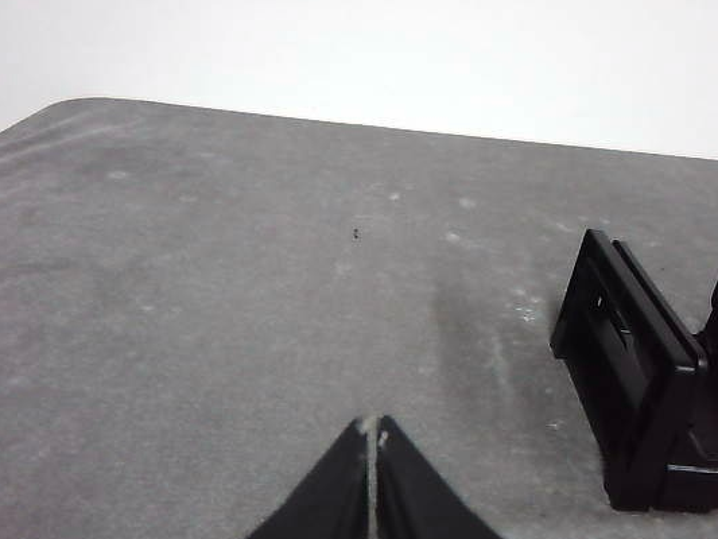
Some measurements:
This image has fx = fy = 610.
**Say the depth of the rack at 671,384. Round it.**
Approx. 9 in

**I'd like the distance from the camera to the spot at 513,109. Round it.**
Approx. 27 in

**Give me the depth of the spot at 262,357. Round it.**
Approx. 13 in

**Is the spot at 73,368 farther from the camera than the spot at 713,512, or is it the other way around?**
The spot at 73,368

